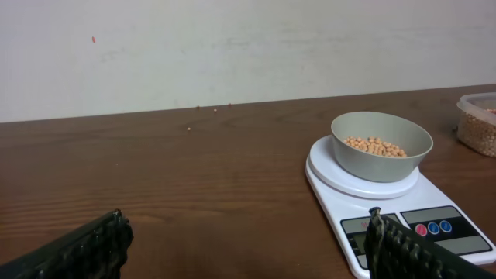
Query: How far apart sideways are the gripper tips and the white kitchen scale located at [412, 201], and in what direction?
Result: For the fingers to line up with the white kitchen scale, the hand should shift 0.20 meters right.
Query: if the hand moves 0.29 meters straight ahead, does it still fall short of the white kitchen scale
Yes or no?
Result: no
